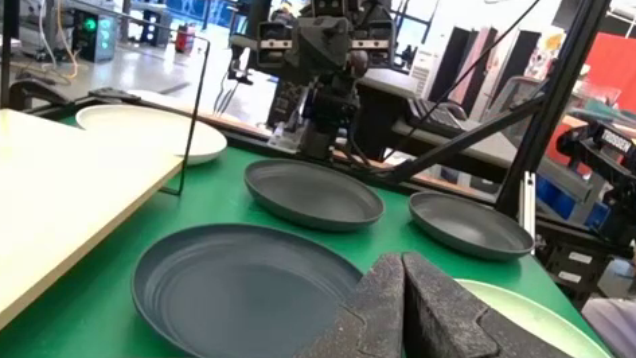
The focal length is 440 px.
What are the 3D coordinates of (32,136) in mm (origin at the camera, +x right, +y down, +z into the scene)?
(-279, -41, 456)

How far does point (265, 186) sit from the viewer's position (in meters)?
0.590

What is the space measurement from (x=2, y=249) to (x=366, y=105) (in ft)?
2.669

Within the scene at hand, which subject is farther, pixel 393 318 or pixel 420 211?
pixel 420 211

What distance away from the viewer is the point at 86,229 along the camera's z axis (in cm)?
32.6

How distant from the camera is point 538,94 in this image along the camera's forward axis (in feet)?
2.303

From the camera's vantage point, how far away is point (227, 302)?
347mm

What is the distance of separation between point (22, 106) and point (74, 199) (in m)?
0.382

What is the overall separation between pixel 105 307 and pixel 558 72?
70.9 centimetres

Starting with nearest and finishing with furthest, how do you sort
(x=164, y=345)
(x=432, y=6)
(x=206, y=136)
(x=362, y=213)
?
(x=164, y=345) < (x=362, y=213) < (x=206, y=136) < (x=432, y=6)

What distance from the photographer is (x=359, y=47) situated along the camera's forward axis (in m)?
0.576

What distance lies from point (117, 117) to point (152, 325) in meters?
0.457

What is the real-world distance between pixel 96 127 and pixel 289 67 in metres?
0.271

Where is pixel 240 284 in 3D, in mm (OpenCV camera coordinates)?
(-65, 89, 372)

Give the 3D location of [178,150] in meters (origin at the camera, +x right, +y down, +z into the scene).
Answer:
(-0.191, -0.039, 0.626)

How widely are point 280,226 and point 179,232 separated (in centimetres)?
13.9

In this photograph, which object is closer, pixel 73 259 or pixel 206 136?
pixel 73 259

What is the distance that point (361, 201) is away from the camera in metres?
0.614

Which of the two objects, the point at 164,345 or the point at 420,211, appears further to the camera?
the point at 420,211

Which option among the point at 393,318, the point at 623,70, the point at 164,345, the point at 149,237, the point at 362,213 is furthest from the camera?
the point at 623,70

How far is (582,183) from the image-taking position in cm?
223.7

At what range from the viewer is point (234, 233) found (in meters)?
0.423

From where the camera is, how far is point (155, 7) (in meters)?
4.699
